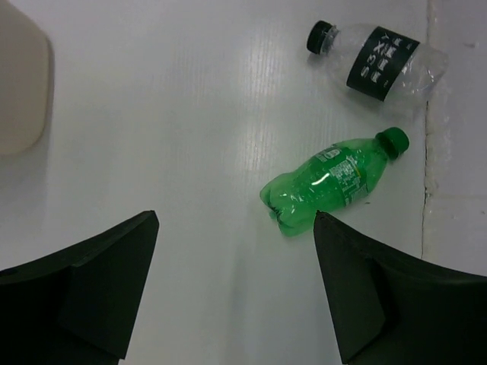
Prompt: Length of the green bottle near (335,182) (longest side)? No need to be exact.
Response: close to 16 cm

Prompt: How broad is the green bottle near (335,182)? No need to be exact.
Response: 6 cm, roughly.

